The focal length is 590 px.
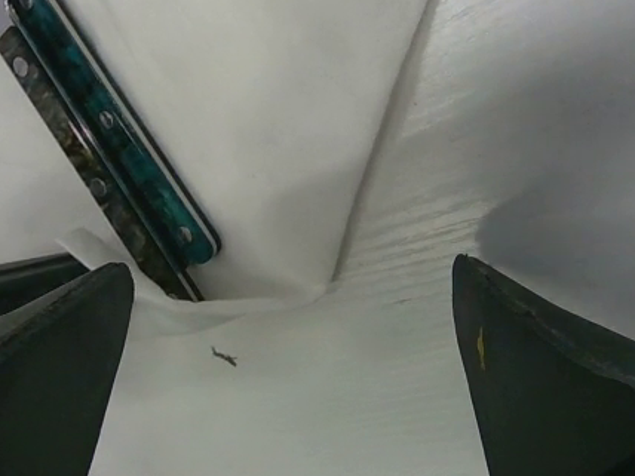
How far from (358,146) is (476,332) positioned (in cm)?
6.0

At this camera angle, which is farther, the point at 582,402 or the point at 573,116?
the point at 573,116

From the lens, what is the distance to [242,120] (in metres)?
0.176

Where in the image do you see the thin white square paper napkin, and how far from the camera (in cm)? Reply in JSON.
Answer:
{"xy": [257, 33], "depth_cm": 16.1}

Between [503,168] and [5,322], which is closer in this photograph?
[5,322]

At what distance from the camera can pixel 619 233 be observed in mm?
137

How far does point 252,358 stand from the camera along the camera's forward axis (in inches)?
8.69

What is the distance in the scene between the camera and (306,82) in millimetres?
160

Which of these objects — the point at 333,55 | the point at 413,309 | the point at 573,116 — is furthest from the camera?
the point at 413,309

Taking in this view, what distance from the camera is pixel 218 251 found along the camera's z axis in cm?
20.4

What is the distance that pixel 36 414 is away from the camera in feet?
0.328

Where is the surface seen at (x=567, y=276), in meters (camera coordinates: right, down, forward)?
(0.062, 0.010, 0.148)

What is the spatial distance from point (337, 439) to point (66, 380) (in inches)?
5.04

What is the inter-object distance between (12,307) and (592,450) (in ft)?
0.550

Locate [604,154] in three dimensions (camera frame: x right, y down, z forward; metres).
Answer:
(0.065, -0.019, 0.131)

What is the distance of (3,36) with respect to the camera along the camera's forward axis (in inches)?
7.32

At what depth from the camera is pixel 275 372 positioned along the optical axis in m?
0.219
